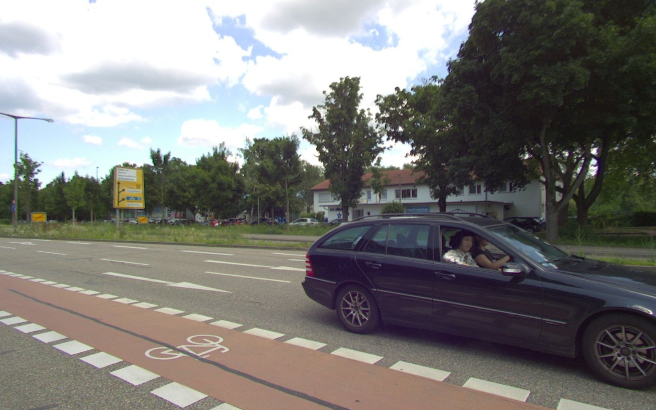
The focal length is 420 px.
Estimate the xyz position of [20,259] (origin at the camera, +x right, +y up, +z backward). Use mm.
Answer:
(-11199, -1946, -15044)

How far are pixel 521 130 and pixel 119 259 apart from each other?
1851 cm

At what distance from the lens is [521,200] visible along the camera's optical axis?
50684mm

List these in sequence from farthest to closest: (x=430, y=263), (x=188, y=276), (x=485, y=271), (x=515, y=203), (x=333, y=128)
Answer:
1. (x=515, y=203)
2. (x=333, y=128)
3. (x=188, y=276)
4. (x=430, y=263)
5. (x=485, y=271)

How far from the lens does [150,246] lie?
70.3ft

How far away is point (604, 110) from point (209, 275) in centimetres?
1954

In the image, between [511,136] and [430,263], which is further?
[511,136]

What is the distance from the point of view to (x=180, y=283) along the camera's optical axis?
9.10 metres

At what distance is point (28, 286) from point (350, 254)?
26.1 feet

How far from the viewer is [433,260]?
5.10 m

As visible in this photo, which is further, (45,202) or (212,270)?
(45,202)

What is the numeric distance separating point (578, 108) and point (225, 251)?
18009 millimetres

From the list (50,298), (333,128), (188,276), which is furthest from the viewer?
(333,128)

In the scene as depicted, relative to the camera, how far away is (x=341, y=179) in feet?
135

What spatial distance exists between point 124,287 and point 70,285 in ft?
4.24

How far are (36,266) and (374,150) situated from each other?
28.7 metres

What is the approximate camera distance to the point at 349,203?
40020 mm

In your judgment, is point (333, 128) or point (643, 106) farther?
point (333, 128)

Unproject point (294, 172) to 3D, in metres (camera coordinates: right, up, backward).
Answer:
(-2.79, 2.62, -34.96)

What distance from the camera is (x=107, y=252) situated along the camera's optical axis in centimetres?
1802

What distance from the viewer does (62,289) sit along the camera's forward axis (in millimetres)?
8653

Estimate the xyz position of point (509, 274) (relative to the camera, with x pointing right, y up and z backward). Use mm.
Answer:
(1734, -650, -4040)

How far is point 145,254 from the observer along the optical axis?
16.7 m
